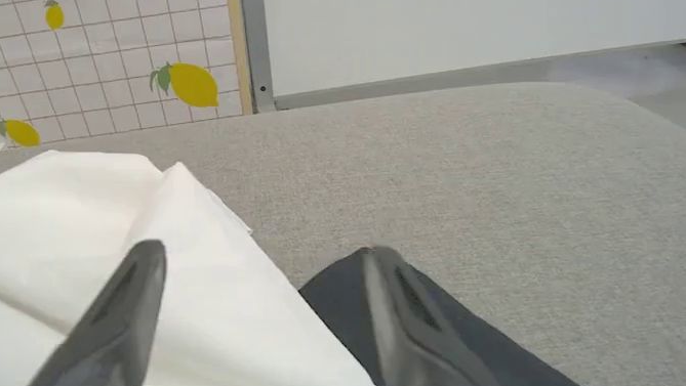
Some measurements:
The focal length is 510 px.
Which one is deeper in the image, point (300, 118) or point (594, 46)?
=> point (594, 46)
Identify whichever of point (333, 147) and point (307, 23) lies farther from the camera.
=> point (307, 23)
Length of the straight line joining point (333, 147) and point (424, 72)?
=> 84.3 centimeters
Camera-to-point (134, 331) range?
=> 7.9 centimeters
